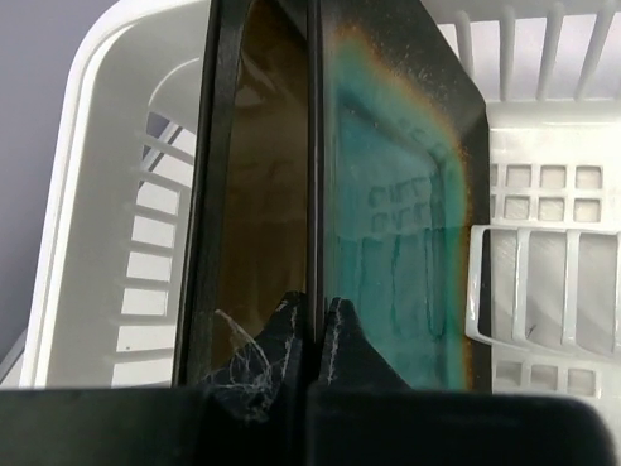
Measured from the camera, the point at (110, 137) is 0.26 m away.
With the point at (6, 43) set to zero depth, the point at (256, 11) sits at -0.16 m.
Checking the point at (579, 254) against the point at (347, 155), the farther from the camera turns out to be the point at (579, 254).
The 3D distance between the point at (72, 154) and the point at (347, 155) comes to 0.15 m.
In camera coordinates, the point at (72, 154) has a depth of 0.25 m.
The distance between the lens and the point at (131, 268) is 0.28 m.
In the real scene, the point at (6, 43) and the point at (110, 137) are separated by 0.13 m, point to point.
